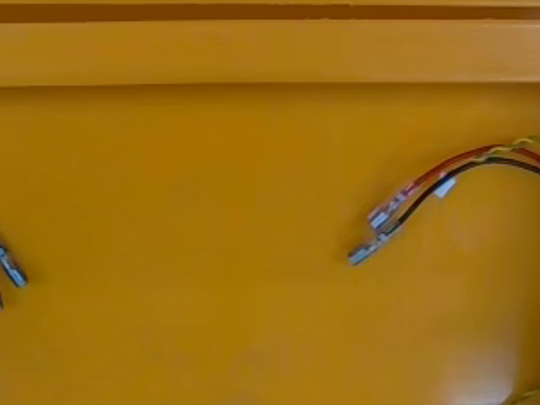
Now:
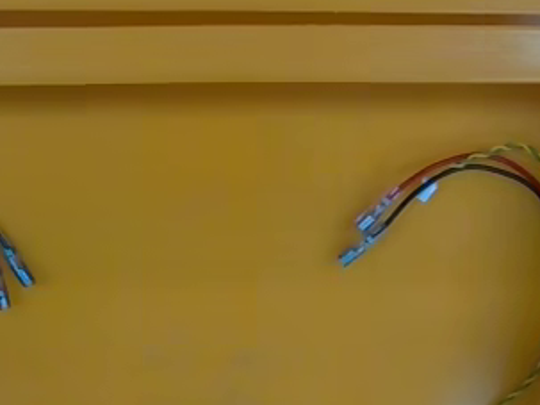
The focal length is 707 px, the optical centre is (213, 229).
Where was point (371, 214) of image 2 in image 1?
[384, 211]
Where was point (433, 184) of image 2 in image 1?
[452, 179]
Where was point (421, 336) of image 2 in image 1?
[434, 335]
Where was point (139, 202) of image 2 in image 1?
[137, 198]
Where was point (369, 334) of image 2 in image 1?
[380, 333]
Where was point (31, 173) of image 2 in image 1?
[21, 168]
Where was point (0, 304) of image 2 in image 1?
out of view
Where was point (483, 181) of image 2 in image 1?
[504, 174]
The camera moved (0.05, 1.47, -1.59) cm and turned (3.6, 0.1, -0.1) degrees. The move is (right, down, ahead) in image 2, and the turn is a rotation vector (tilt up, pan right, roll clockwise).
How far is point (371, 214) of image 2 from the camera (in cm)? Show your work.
In image 1: (384, 211)
Lens distortion: small
Corrected for the turn = (384, 211) rotated by (-3.6, -0.1, 0.1) degrees = (383, 256)
Shift in y = 256 − 214 = 42 px
Pixels from centre = 256 − 229 = 27 px
Depth = (focal length × move down − pixels from centre × move ahead) / shift = (707 × 1.47 − 27 × (-1.59)) / 42 = (1039.29 − (-42.93)) / 42 = 1082.22 / 42 = 25.8 cm
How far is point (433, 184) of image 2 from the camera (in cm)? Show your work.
In image 1: (452, 179)
Lens distortion: small
Corrected for the turn = (452, 179) rotated by (-3.6, -0.1, 0.1) degrees = (450, 224)
Shift in y = 224 − 184 = 40 px
Pixels from centre = 224 − 229 = -5 px
Depth = (focal length × move down − pixels from centre × move ahead) / shift = (707 × 1.47 − (-5) × (-1.59)) / 40 = (1039.29 − 7.95) / 40 = 1031.34 / 40 = 25.8 cm
